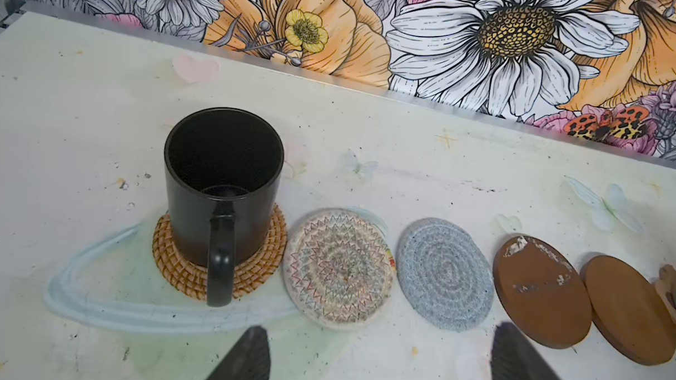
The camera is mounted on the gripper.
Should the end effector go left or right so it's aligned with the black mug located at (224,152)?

left

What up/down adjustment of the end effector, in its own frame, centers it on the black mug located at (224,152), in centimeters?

down 6.5 cm

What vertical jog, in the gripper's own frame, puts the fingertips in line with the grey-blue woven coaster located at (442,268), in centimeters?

down 19.4 cm

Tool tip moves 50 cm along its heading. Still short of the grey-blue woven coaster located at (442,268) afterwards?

no

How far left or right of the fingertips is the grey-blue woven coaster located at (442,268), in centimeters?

right 6.4 cm

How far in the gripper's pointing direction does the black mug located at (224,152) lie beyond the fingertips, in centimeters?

21.4 cm

